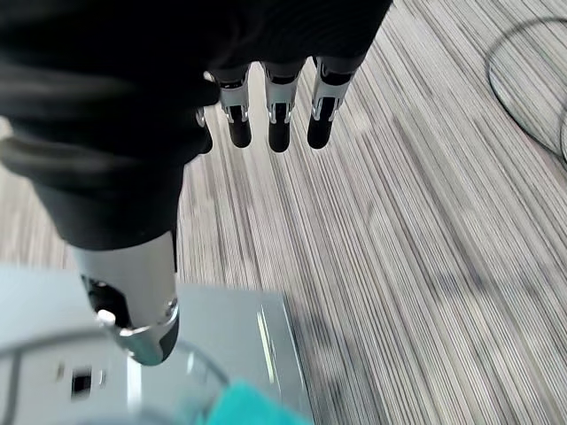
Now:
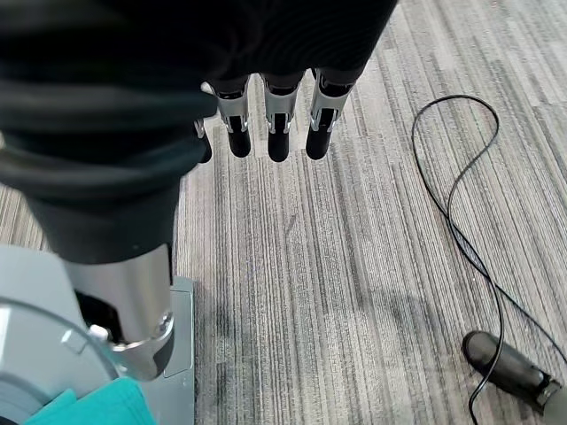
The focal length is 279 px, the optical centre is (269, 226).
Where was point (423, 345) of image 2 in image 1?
out of view
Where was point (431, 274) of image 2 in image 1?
[562, 232]
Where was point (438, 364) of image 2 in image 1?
out of view
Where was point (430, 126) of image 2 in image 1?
[507, 63]
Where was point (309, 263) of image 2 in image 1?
[403, 251]
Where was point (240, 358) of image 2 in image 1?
[351, 370]
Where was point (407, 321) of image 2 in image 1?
[548, 298]
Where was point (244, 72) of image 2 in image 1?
on the gripper
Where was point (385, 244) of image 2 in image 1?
[492, 209]
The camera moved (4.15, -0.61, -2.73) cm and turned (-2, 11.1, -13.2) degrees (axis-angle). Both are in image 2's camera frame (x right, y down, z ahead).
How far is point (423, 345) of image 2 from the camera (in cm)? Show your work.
Same point in image 1: out of view, so can't triangulate
Depth ≈ 47.5 cm
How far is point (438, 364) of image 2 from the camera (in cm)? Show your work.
Same point in image 1: out of view, so can't triangulate
Depth ≈ 46.3 cm
